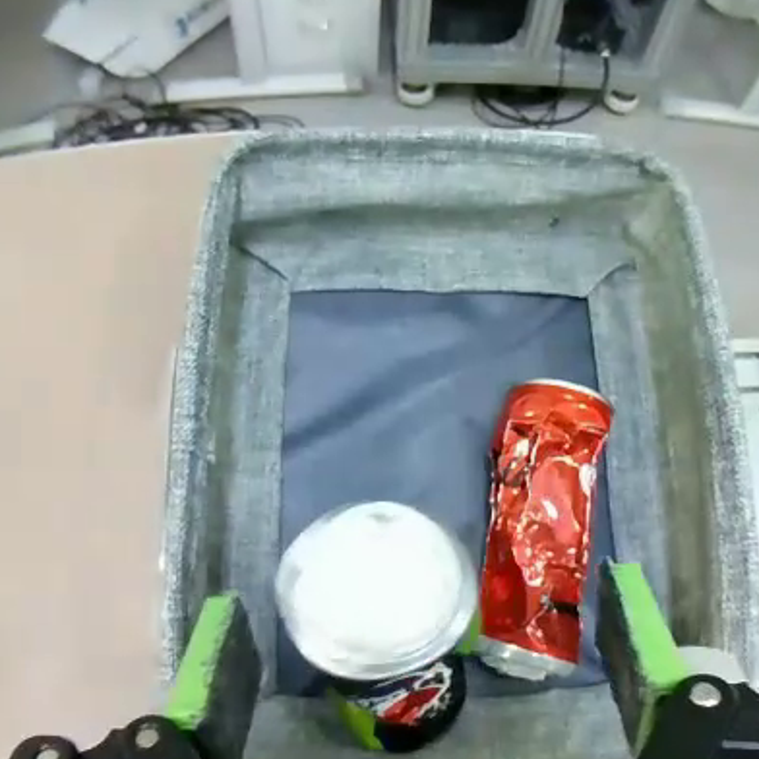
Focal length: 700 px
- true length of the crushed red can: 125 millimetres
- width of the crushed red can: 43 millimetres
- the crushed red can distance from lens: 296 millimetres
